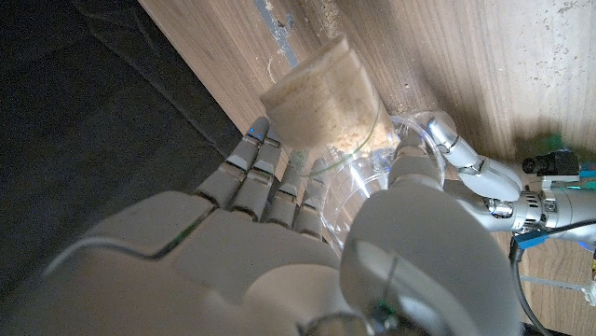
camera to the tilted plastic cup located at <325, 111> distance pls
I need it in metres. The tilted plastic cup located at <325, 111> sits about 0.098 m away.
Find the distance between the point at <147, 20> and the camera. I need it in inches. Maybe 17.5 in.
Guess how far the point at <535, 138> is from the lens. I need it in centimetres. I'd estimate 25.9 cm.
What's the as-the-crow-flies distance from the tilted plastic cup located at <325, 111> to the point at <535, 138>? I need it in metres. Best guess: 0.326 m.
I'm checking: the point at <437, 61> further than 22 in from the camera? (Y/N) N
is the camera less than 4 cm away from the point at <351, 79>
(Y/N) N
